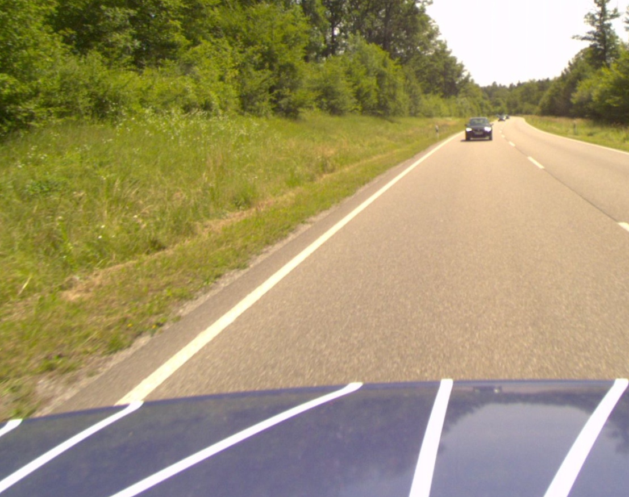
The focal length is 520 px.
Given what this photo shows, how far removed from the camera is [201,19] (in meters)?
24.0

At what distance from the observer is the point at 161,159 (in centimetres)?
1326

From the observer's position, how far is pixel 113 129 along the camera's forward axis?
15.4 m

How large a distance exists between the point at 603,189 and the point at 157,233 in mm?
8394

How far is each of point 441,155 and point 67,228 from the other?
1628 cm

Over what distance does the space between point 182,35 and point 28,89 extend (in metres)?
13.3

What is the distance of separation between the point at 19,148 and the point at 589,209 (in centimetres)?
1076

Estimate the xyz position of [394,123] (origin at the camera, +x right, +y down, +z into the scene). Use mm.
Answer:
(6796, -10580, 43950)

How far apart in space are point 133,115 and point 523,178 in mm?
11338

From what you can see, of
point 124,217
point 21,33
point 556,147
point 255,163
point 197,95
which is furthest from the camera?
point 556,147

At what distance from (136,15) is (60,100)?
9050 mm

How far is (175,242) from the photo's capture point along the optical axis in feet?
27.7

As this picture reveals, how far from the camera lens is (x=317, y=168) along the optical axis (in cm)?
1532

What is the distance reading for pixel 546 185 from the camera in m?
11.1

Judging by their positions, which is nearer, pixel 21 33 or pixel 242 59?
pixel 21 33

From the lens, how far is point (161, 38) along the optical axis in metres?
24.2

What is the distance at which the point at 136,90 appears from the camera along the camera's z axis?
1601cm

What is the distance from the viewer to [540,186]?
10943mm

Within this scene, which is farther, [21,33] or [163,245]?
[21,33]

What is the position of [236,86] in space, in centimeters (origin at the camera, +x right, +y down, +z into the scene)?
(-344, -723, 2385)

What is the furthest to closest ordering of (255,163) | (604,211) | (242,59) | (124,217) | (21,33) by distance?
(242,59)
(255,163)
(21,33)
(124,217)
(604,211)

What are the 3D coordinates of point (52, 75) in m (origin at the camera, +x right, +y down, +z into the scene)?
(-6.11, -4.24, 13.78)

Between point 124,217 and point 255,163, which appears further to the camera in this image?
point 255,163
